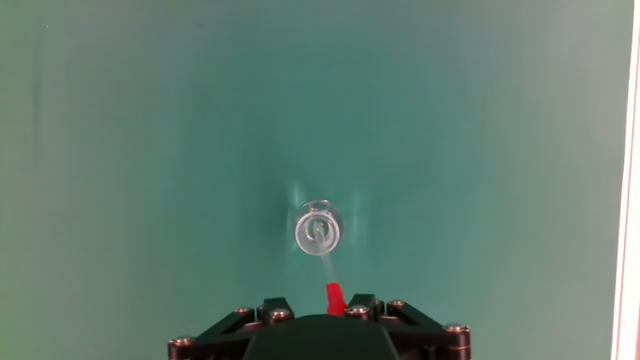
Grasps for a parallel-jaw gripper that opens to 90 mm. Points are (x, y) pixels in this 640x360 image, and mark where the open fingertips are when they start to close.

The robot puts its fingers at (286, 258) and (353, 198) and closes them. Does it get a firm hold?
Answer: Yes

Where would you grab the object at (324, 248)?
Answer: [[284, 223], [352, 235]]

